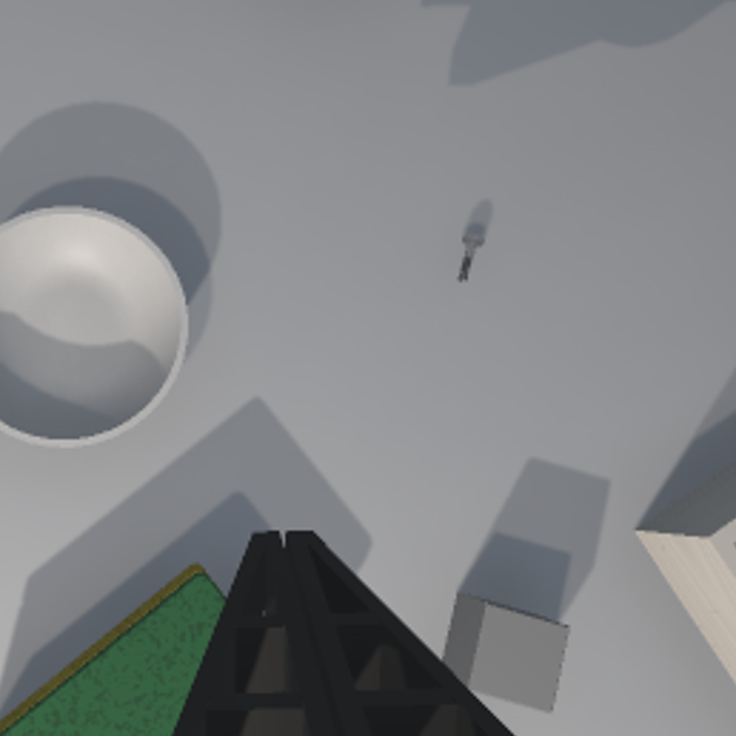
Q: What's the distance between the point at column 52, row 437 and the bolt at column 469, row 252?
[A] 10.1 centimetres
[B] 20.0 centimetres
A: B
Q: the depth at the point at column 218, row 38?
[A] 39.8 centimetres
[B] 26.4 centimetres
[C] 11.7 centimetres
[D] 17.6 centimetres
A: A
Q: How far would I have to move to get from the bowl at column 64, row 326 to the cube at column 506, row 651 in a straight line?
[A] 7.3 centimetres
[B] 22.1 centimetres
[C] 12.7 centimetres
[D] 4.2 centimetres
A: B
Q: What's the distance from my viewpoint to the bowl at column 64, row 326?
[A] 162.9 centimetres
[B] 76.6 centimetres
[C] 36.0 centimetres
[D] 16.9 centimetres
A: C
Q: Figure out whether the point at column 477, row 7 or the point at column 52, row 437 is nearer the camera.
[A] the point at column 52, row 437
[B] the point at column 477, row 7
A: A
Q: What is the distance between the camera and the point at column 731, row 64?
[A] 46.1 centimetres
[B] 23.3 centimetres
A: A
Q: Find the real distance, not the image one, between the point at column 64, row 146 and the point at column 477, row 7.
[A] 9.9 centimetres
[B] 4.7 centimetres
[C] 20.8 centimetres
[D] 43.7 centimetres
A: C
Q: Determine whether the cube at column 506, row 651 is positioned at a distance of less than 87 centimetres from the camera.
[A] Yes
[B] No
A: A
